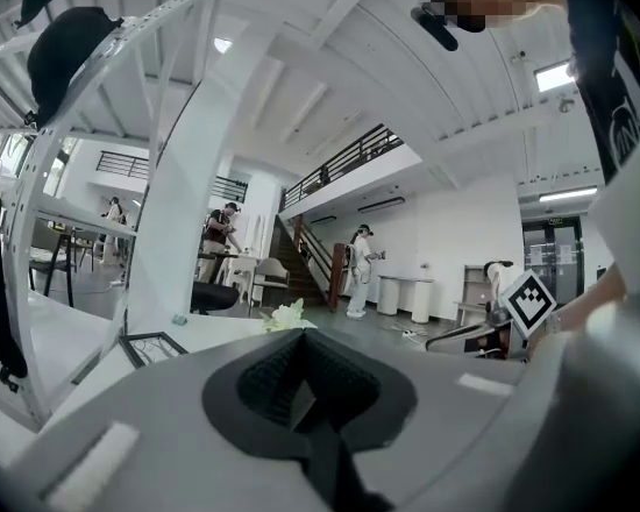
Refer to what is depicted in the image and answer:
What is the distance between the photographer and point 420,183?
3.121 m

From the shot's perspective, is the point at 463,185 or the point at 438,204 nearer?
the point at 463,185

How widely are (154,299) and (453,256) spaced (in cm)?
386.3

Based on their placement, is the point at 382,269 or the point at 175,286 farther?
the point at 382,269

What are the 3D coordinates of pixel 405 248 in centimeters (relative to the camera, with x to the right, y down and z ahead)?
(184.5, -14.6, 361.7)

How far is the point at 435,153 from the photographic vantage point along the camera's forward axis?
1960mm

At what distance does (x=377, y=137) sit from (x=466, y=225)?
2.538 meters

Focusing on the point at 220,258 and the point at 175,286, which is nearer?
the point at 175,286

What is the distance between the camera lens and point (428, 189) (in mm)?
3247

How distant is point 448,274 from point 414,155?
7.081 ft

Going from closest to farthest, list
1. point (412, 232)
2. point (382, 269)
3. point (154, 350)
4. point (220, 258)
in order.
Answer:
point (154, 350) < point (220, 258) < point (412, 232) < point (382, 269)

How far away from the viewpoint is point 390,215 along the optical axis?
12.976 ft

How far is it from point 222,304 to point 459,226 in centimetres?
375.8

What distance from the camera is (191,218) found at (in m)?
0.525

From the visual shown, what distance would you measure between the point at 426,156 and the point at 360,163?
67.85 inches

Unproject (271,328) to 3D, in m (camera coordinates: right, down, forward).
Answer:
(-0.123, 0.191, 0.431)

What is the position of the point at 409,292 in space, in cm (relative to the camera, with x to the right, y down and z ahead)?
(185.5, 77.6, 347.2)

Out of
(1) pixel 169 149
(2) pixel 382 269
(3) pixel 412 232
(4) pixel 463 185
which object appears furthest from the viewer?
(2) pixel 382 269

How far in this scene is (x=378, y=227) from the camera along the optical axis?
13.736 feet

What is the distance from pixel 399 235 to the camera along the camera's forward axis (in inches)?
147.01

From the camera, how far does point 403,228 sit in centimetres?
368.1

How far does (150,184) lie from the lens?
43.2 cm

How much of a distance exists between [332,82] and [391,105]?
0.713m
